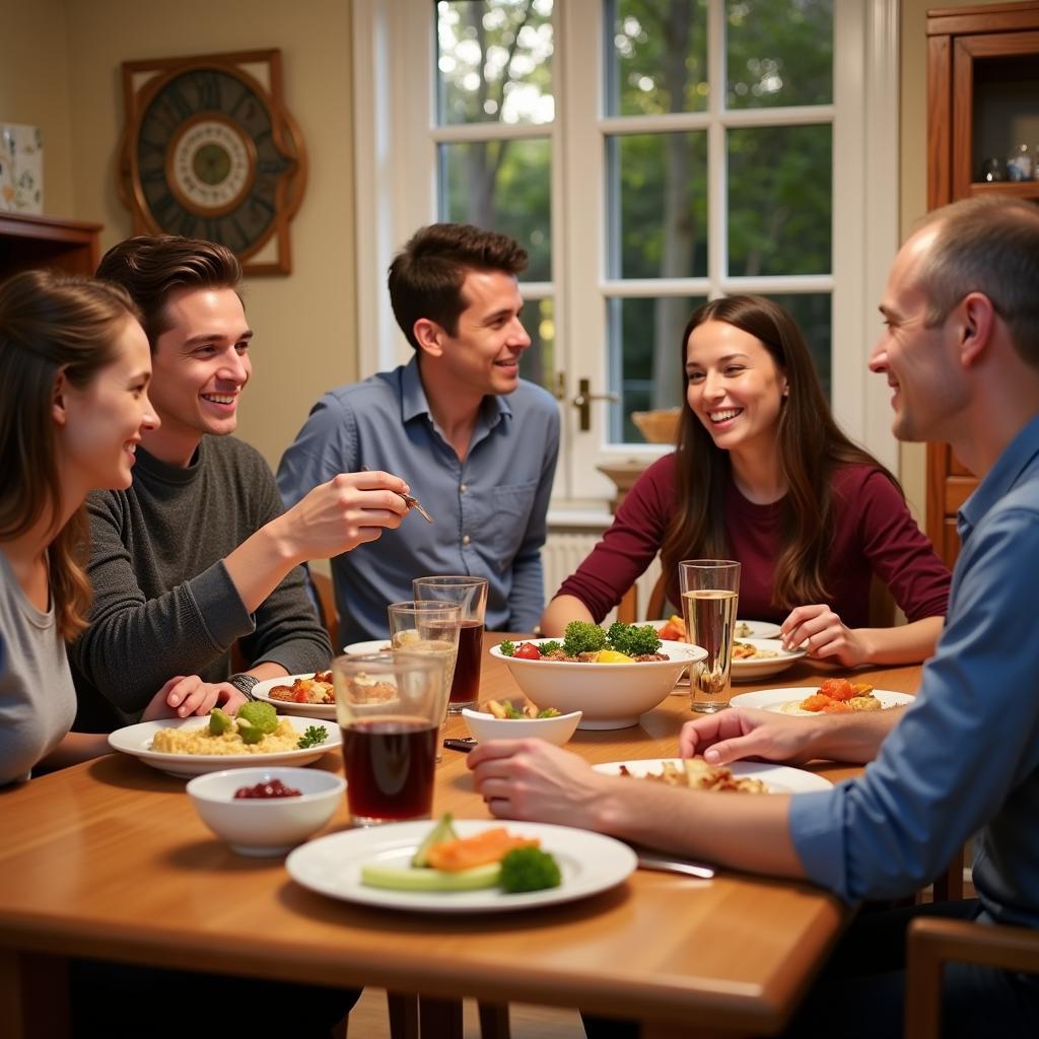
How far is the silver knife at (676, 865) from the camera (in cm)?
118.6
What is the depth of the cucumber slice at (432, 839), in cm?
113.1
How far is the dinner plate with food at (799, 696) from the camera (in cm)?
180.2
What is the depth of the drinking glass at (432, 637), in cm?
158.3
